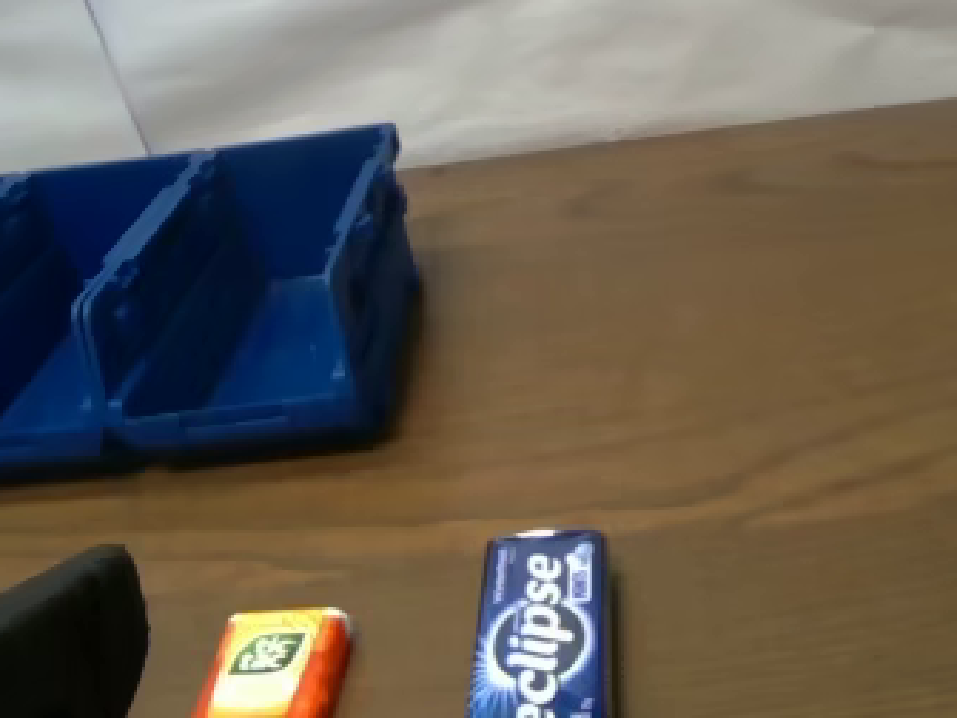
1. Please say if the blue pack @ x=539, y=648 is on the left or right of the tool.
Left.
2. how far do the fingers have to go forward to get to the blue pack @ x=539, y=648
0.109 metres.
